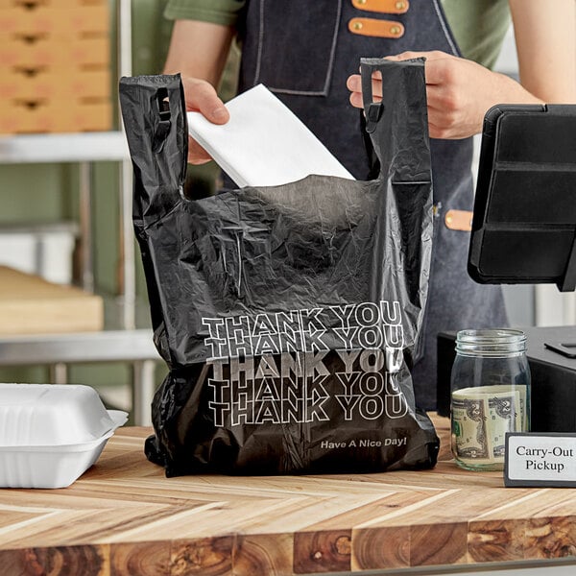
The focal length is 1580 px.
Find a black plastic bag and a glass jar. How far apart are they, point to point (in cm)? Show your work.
Black plastic bag: pixel (287, 298), depth ≈ 150.5 cm
Glass jar: pixel (488, 396), depth ≈ 151.8 cm
Gap across the image ≈ 21.5 cm
Depth gap = 151.8 − 150.5 = 1.3 cm
Straight-line distance = √(gap across the image² + depth gap²) = √(21.5² + 1.3²) = 21.5 cm
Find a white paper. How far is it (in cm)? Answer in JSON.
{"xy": [264, 142], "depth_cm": 159.0}
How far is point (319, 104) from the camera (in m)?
2.117
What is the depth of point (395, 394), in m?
1.510
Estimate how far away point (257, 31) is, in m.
2.130
